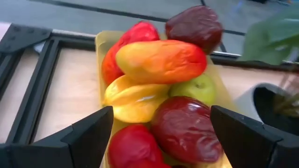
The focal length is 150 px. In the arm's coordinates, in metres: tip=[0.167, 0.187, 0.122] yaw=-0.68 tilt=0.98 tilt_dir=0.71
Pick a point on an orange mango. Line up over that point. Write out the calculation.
Orange mango: pixel (160, 60)
Spot straight below the gripper: (144, 137)
Gap right in the image: about 0.009 m
Gap up in the image: about 0.078 m
Image right, in the arm's axes = (cos(yaw), sin(yaw)) = (cos(-0.68), sin(-0.68)) = (0.778, -0.629)
Image up, in the arm's axes = (-sin(yaw), cos(yaw)) = (0.629, 0.778)
Move = gap right * image right + gap up * image up = 0.009 * (0.778, -0.629) + 0.078 * (0.629, 0.778) = (0.056, 0.055) m
New position = tip + move = (0.167, 0.187) + (0.056, 0.055) = (0.223, 0.242) m
Distance to move = sqrt(0.056^2 + 0.055^2) = 0.078 m
Lined up to begin with (within 0.02 m)? 0.078 >= 0.02, so no
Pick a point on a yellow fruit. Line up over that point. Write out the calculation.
Yellow fruit: pixel (135, 101)
Spot straight below the gripper: (144, 137)
Gap right in the image: about -0.010 m
Gap up in the image: about 0.049 m
Image right, in the arm's axes = (cos(yaw), sin(yaw)) = (cos(-0.68), sin(-0.68)) = (0.778, -0.629)
Image up, in the arm's axes = (-sin(yaw), cos(yaw)) = (0.629, 0.778)
Move = gap right * image right + gap up * image up = -0.010 * (0.778, -0.629) + 0.049 * (0.629, 0.778) = (0.023, 0.044) m
New position = tip + move = (0.167, 0.187) + (0.023, 0.044) = (0.190, 0.231) m
Distance to move = sqrt(0.023^2 + 0.044^2) = 0.050 m
Lined up to begin with (within 0.02 m)? 0.050 >= 0.02, so no
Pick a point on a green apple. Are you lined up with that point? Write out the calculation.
Green apple: pixel (198, 87)
Spot straight below the gripper: (144, 137)
Gap right in the image: about 0.080 m
Gap up in the image: about 0.079 m
Image right, in the arm's axes = (cos(yaw), sin(yaw)) = (cos(-0.68), sin(-0.68)) = (0.778, -0.629)
Image up, in the arm's axes = (-sin(yaw), cos(yaw)) = (0.629, 0.778)
Move = gap right * image right + gap up * image up = 0.080 * (0.778, -0.629) + 0.079 * (0.629, 0.778) = (0.112, 0.011) m
New position = tip + move = (0.167, 0.187) + (0.112, 0.011) = (0.279, 0.198) m
Distance to move = sqrt(0.112^2 + 0.011^2) = 0.113 m
Lined up (within 0.02 m)? 0.113 >= 0.02, so no
